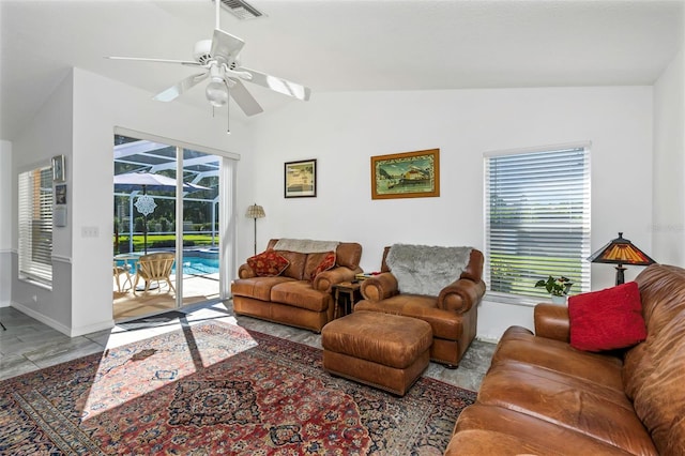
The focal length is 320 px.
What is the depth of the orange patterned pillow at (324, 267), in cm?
408.6
